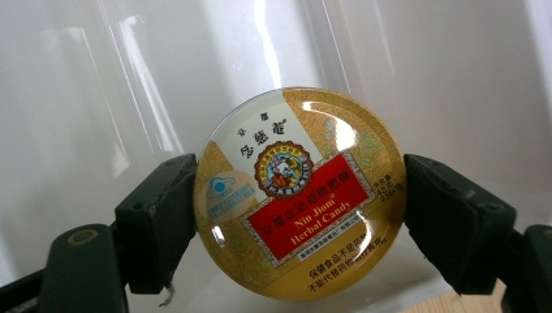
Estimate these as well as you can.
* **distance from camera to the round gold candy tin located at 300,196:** 80 mm.
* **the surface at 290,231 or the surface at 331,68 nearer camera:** The surface at 290,231.
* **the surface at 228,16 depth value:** 199 mm.
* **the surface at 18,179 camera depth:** 183 mm.
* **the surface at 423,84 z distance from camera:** 222 mm.
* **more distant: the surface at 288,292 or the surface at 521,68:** The surface at 521,68.
